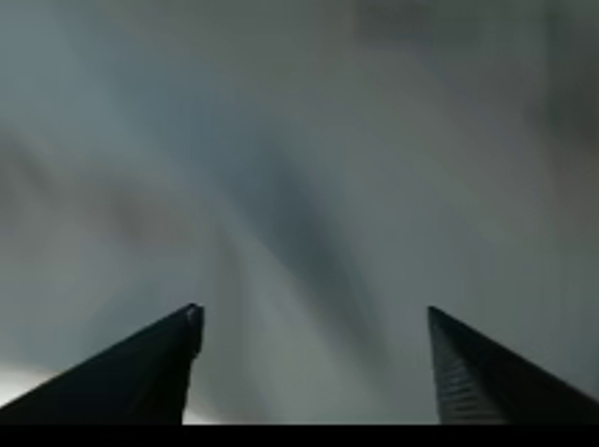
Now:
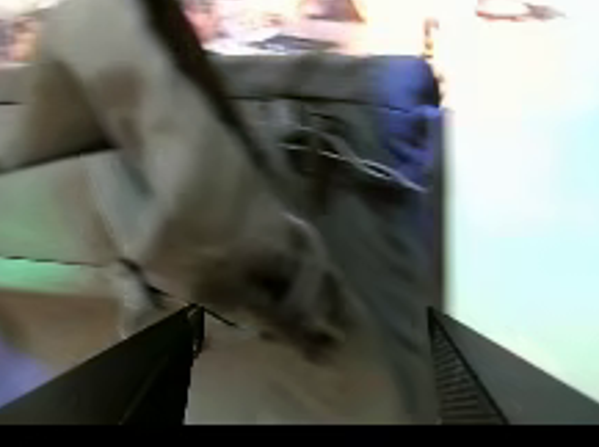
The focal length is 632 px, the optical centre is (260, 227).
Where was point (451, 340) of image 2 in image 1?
on the gripper
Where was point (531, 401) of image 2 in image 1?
on the gripper
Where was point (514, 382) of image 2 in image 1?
on the gripper
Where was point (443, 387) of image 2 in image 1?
on the gripper
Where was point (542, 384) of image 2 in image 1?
on the gripper
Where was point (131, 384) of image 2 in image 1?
on the gripper
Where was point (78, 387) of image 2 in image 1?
on the gripper
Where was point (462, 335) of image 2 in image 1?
on the gripper
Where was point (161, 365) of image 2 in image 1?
on the gripper
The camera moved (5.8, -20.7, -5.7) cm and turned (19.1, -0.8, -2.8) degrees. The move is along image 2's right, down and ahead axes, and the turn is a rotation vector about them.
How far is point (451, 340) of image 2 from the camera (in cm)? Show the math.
Match in image 1: it moves with the camera, so can't triangulate
Estimated depth ≈ 14.2 cm
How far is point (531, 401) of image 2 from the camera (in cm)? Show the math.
Match in image 1: it moves with the camera, so can't triangulate
Estimated depth ≈ 11.1 cm
